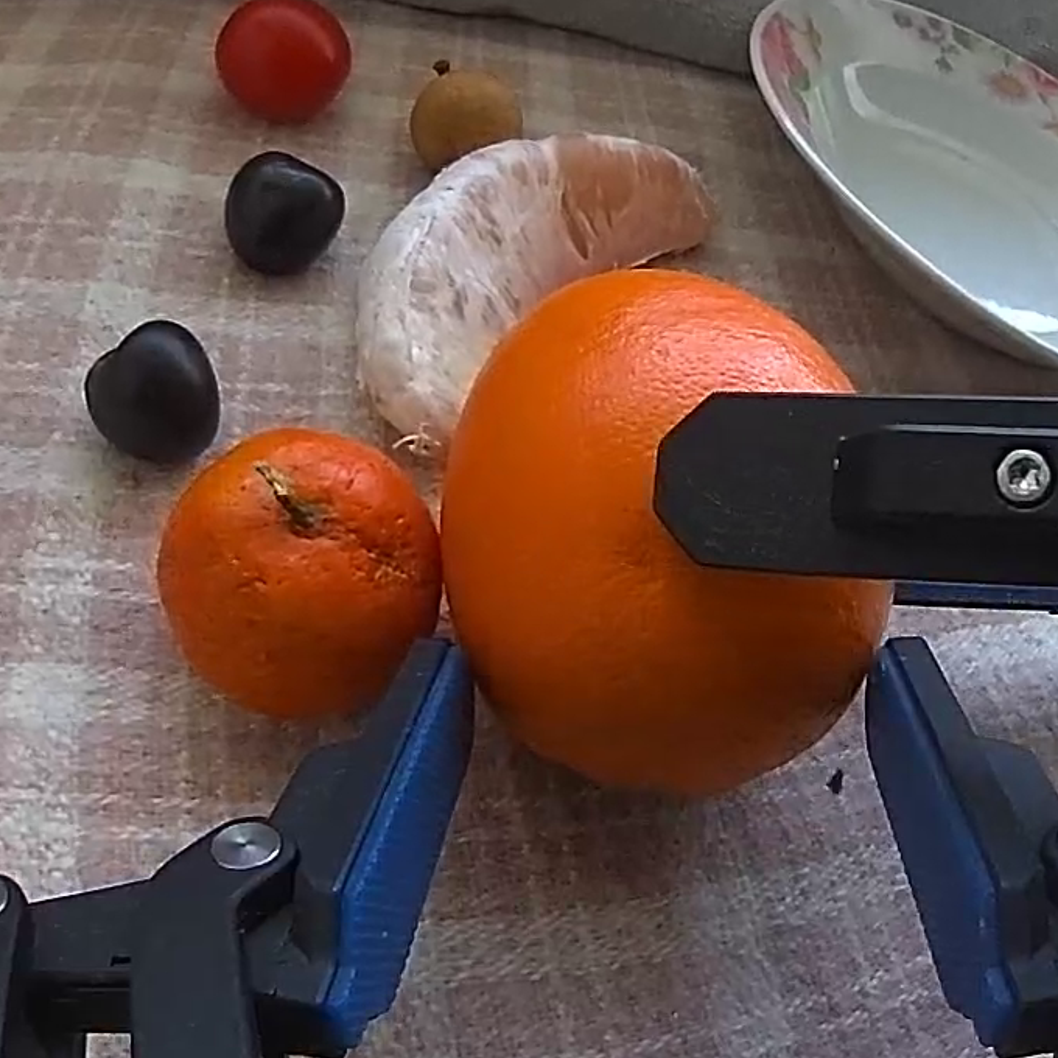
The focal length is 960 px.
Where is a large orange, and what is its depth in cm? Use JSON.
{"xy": [626, 532], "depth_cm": 10.8}
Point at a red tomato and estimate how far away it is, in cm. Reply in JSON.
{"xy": [282, 53], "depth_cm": 19.6}
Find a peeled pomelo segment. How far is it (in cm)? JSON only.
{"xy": [501, 266], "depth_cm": 18.1}
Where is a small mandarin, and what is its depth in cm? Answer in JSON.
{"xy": [297, 574], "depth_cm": 11.3}
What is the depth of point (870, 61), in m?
0.30
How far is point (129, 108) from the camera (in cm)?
19.3
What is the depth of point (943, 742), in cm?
9.4
